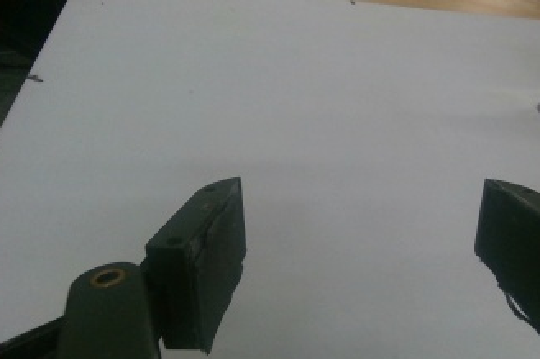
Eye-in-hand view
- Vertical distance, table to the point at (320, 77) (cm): 0.0
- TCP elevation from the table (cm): 5.0
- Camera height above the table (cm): 13.8
